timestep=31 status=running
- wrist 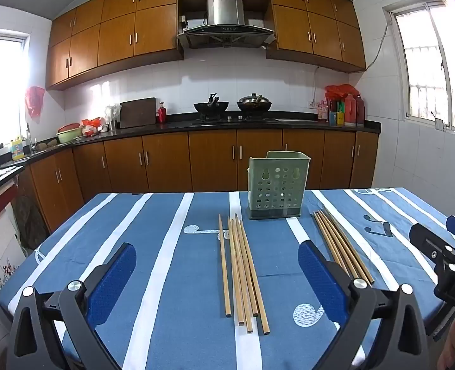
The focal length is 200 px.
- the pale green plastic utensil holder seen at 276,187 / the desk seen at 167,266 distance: 28 cm
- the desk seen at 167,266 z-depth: 30 cm
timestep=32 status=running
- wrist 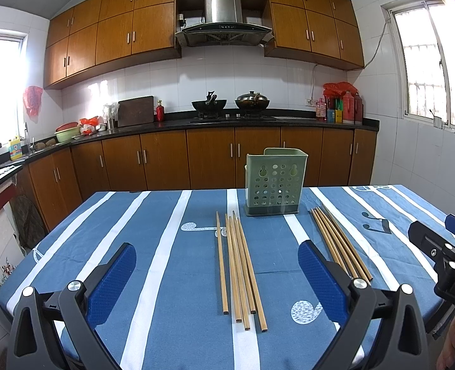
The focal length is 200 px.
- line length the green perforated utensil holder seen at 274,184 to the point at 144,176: 140 cm
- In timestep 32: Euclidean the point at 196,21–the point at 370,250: 236 cm
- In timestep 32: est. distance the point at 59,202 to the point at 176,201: 146 cm
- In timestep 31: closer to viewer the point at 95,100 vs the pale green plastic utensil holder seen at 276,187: The pale green plastic utensil holder seen at 276,187
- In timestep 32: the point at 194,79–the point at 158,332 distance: 211 cm
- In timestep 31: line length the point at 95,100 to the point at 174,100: 101 cm
